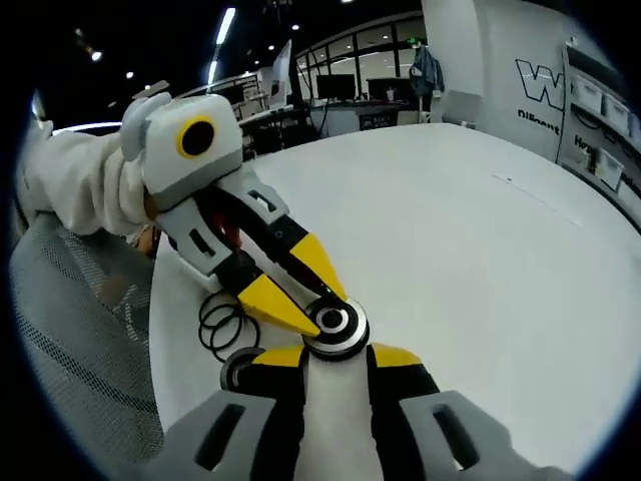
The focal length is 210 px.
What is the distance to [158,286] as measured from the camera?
0.610 ft

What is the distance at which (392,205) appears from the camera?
0.813 ft

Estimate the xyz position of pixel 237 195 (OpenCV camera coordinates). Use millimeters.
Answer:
(-65, -35, 135)

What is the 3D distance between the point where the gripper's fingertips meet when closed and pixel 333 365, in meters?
0.015

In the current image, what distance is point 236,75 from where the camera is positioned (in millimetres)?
3697

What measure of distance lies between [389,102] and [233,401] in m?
2.555

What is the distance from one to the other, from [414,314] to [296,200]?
0.212 metres

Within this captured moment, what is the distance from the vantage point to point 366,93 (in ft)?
8.131

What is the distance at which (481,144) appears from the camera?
1.640ft

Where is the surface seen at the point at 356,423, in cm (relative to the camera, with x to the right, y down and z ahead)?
(1.4, 9.8, 8.6)

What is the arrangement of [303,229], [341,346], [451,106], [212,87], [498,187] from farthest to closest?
1. [212,87]
2. [451,106]
3. [498,187]
4. [303,229]
5. [341,346]

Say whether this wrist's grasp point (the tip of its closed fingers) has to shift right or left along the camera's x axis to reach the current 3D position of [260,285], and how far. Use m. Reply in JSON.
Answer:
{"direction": "left", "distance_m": 0.042}

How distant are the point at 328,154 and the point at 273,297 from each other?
399 mm

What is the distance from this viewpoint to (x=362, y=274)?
6.78 inches

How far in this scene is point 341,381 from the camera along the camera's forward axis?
10.8 centimetres

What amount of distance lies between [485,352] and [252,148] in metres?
3.960

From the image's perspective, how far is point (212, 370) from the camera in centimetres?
11.5

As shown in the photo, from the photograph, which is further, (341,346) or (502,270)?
(502,270)

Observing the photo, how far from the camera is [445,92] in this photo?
63.98 inches

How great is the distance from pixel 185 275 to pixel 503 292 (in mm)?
314

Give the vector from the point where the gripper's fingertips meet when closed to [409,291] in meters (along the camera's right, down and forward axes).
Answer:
(0.056, -0.027, 0.027)

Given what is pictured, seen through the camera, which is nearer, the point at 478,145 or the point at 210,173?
the point at 210,173

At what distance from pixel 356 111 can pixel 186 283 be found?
6.769 feet

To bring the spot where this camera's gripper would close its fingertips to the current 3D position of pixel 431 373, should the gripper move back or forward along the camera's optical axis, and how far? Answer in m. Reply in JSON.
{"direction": "back", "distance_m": 0.023}

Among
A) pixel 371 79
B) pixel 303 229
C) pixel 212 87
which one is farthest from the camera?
pixel 212 87

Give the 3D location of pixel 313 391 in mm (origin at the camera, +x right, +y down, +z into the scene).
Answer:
(-10, 86, 104)

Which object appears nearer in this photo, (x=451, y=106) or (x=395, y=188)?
(x=395, y=188)
